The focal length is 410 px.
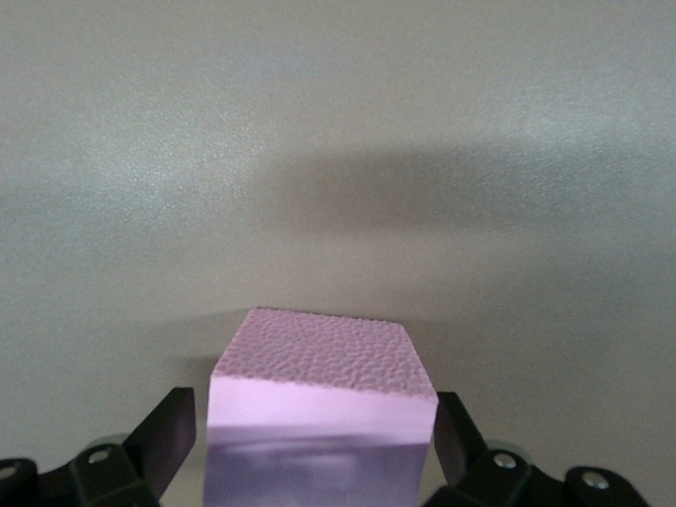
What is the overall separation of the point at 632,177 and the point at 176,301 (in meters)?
0.185

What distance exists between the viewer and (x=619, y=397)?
0.174 metres

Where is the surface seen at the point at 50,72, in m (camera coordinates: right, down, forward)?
(-0.105, -0.067, 0.146)

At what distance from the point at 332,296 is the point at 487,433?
9.1cm

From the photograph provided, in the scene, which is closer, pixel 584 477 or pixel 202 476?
pixel 584 477

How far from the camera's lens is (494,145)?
6.06 inches

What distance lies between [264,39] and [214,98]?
0.091ft

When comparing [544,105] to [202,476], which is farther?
[202,476]

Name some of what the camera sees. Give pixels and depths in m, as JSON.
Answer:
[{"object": "pink block", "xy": [317, 370], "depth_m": 0.115}]

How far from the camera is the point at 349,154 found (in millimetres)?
154

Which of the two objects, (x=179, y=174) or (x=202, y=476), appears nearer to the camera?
(x=179, y=174)

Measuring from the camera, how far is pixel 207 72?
14.7cm

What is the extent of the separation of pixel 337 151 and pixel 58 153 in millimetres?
104

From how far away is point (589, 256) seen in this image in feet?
0.533

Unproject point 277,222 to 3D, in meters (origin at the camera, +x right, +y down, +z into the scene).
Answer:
(-0.025, -0.014, 0.158)

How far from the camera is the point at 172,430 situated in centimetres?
13.1

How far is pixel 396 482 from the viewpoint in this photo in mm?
110

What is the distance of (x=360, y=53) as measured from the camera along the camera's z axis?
14.7 cm
